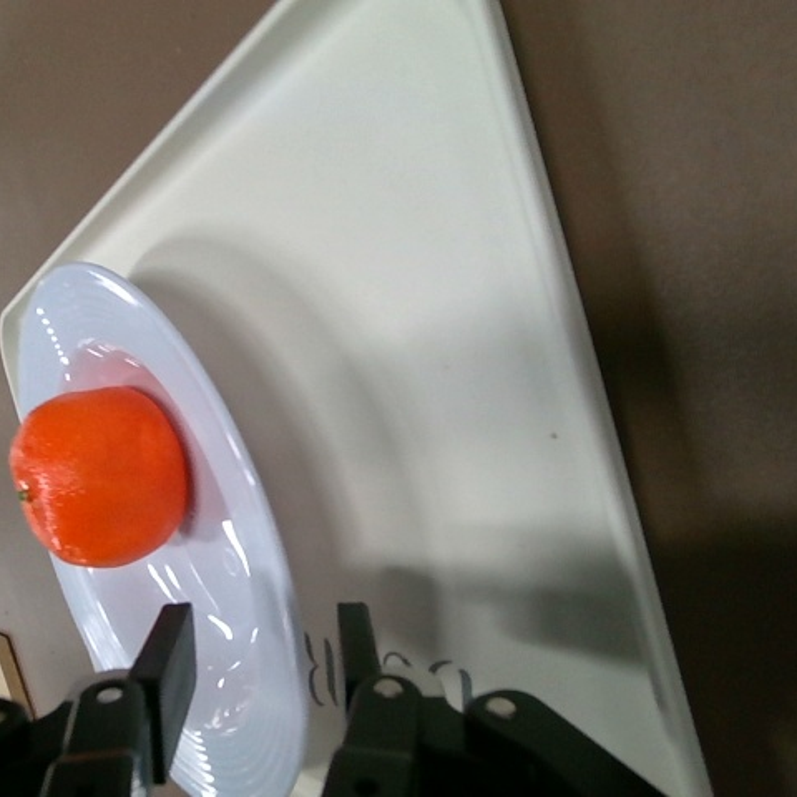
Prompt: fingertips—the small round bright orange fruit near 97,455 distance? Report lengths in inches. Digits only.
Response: 3.8

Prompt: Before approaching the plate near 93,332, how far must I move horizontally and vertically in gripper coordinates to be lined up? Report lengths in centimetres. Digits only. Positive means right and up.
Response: (-6.9, 7.6)

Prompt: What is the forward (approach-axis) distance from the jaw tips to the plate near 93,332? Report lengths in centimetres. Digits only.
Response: 9.0

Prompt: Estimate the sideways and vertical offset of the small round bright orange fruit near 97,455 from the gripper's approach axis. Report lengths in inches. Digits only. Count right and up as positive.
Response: (-2.4, 1.3)

